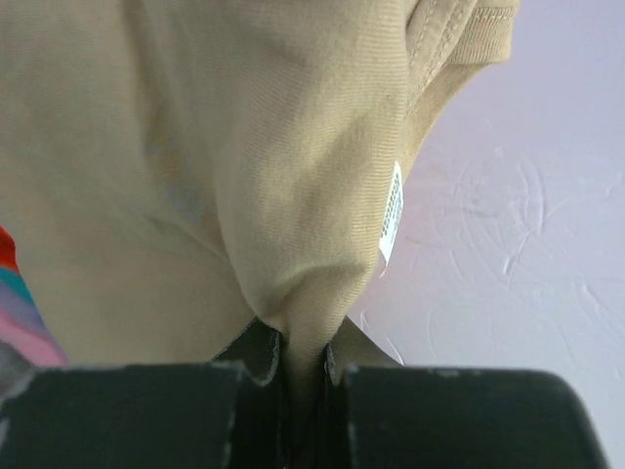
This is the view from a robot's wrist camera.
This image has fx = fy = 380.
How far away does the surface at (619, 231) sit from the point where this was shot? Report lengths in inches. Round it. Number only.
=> 11
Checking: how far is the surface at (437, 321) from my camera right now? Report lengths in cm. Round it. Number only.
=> 37
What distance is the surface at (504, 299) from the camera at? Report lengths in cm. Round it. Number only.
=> 34
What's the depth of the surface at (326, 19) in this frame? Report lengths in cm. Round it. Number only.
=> 8
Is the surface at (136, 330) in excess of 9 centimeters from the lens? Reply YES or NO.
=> YES
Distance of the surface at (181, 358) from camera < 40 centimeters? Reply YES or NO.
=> YES
